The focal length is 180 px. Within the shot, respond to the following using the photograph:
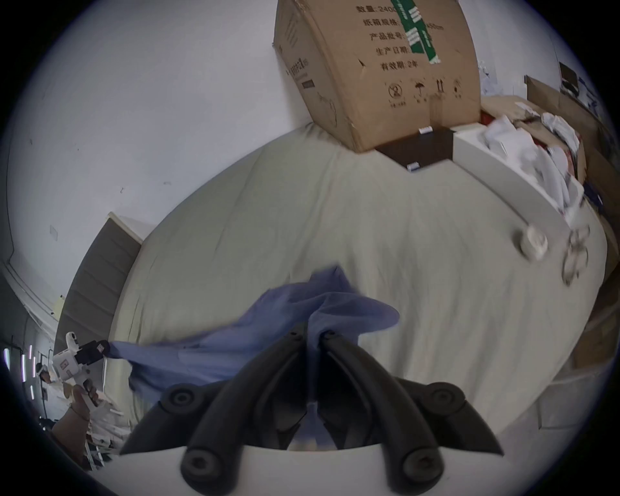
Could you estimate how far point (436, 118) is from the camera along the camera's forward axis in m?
0.354

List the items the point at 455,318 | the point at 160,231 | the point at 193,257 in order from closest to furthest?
1. the point at 455,318
2. the point at 193,257
3. the point at 160,231

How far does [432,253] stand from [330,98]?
1.481 ft

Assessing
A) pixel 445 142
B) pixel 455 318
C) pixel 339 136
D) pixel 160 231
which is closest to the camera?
pixel 455 318

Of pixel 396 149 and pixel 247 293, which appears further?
pixel 396 149

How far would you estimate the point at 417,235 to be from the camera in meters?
0.232

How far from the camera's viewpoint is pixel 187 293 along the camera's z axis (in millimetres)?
362

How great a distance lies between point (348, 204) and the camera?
322 mm

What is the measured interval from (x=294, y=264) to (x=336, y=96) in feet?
1.307

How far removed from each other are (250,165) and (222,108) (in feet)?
1.317

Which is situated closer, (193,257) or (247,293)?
(247,293)

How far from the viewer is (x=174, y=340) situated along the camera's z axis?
29.0 cm

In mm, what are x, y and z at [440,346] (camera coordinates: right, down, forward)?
(137, 103, 142)

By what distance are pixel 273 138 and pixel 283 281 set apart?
0.881m

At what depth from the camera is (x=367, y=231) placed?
27.1 centimetres

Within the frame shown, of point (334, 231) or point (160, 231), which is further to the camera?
point (160, 231)

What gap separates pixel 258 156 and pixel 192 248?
0.525 meters

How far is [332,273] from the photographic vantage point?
0.820 ft

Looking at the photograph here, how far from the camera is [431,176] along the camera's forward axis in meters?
0.286

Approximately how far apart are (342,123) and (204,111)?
76.4cm

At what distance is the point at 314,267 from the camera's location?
0.270 meters

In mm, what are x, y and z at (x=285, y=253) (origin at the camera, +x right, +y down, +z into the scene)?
(-41, 9, 309)

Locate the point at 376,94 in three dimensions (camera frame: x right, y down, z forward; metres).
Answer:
(0.157, -0.362, 0.313)
